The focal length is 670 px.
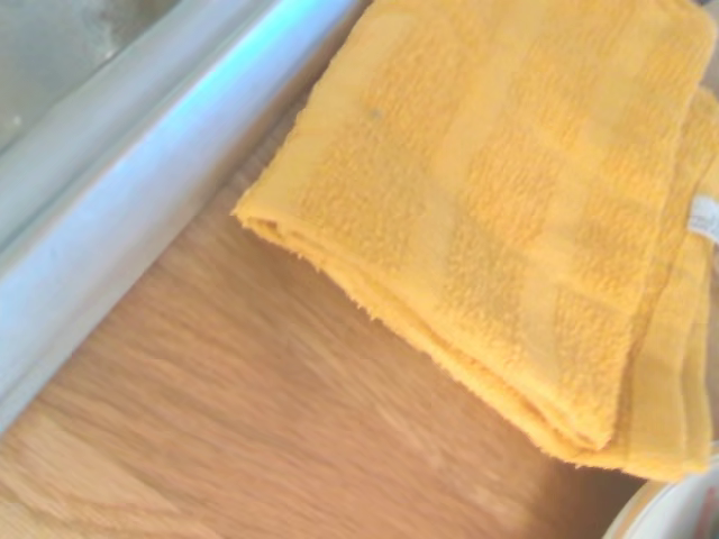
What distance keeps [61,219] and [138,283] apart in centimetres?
2.8

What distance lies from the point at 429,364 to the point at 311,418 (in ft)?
0.150

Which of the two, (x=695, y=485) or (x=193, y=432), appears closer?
(x=193, y=432)

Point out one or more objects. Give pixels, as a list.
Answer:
- towel (507,224)

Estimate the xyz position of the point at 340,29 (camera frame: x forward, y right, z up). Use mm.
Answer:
(231, -10, 83)

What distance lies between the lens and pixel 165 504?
0.534ft

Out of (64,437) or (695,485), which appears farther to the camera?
(695,485)

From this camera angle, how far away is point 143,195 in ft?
0.555

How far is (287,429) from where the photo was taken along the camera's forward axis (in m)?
0.183

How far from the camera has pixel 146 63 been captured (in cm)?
17.8

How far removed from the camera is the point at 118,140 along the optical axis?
166 mm

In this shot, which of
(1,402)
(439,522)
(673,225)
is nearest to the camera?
(1,402)

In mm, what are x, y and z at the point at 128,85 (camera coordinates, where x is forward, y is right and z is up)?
(174, -62, 48)

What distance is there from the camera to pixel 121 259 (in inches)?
6.55

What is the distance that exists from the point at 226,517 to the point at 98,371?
0.048 m

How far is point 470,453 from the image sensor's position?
0.213m

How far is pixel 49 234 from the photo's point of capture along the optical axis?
0.150 metres

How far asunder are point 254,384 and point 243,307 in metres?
0.022
